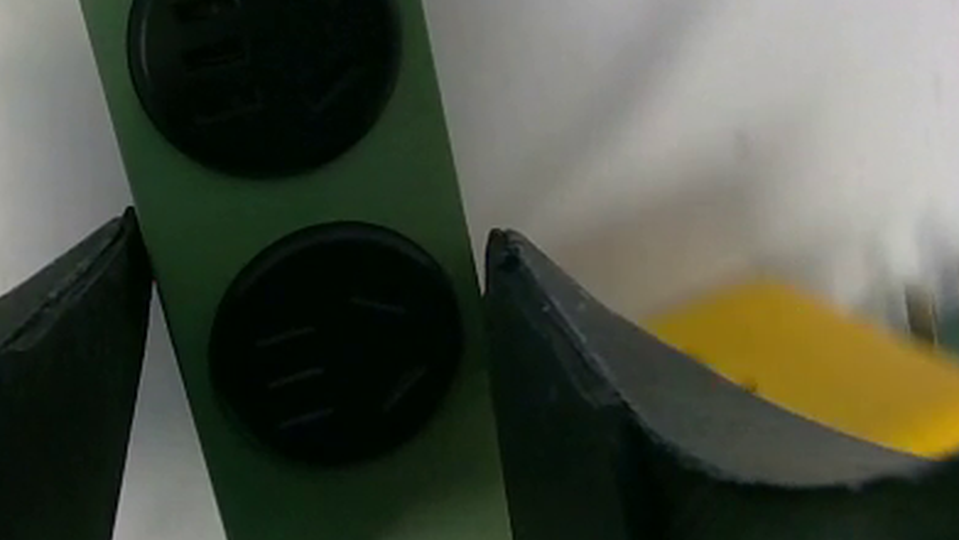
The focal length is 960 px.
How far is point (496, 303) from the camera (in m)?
0.14
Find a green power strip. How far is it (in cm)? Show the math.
Location: (359, 501)
Edge pixels: (110, 104), (423, 22)
Size in the image = sqrt((423 - 110)^2 + (104 - 22)^2) = 324 px
Physical size ≈ 4.5 cm
Depth = focal length * physical size / size in the image = 960 * 4.5 / 324 = 13.3 cm
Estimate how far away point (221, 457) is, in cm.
13.9
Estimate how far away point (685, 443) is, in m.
0.07
